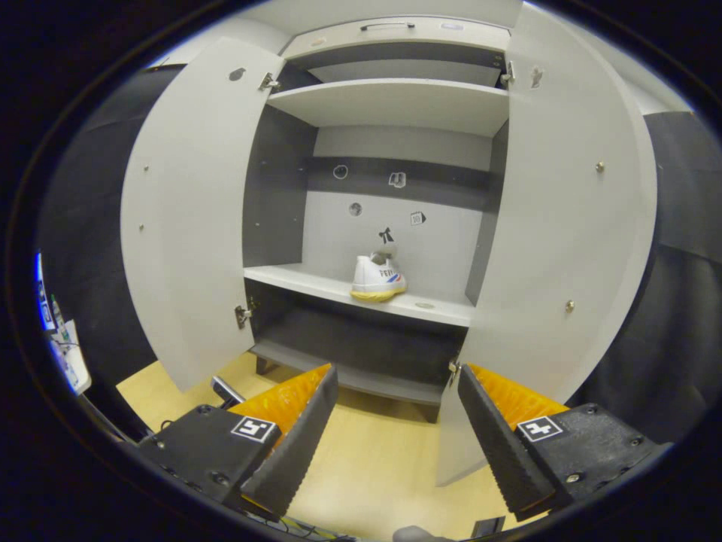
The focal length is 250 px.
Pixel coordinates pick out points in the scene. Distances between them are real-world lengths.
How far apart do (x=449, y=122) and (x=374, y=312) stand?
0.626m

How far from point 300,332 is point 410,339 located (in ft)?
0.967

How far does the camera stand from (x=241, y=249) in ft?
1.565

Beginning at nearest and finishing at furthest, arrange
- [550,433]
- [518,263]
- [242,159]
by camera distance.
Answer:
[550,433] → [518,263] → [242,159]

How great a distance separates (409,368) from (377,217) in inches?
17.21

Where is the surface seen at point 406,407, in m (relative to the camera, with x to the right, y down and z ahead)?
(0.101, 0.384, 0.498)

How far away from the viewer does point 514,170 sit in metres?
0.251

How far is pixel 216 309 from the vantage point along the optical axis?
0.425m

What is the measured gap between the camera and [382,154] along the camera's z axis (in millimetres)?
575

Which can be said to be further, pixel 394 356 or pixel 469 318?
pixel 394 356

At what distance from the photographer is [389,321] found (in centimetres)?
69.5

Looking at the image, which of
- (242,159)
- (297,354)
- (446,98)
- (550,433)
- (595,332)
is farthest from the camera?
(297,354)

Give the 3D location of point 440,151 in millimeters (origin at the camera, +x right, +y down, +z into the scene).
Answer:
(192, -351, 523)

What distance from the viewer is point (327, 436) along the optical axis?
1.300 ft

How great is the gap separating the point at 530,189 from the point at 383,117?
46.0 cm

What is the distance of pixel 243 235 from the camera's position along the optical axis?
18.54 inches

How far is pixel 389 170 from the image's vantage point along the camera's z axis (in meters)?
0.580

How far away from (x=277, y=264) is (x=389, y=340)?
375 millimetres

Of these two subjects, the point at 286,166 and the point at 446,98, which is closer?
the point at 446,98

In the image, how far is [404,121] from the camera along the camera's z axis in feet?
1.620

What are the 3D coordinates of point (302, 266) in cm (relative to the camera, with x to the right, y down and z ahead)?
(-17.0, -1.4, 68.4)

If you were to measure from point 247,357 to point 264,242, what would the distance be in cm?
40.1

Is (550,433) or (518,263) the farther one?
(518,263)
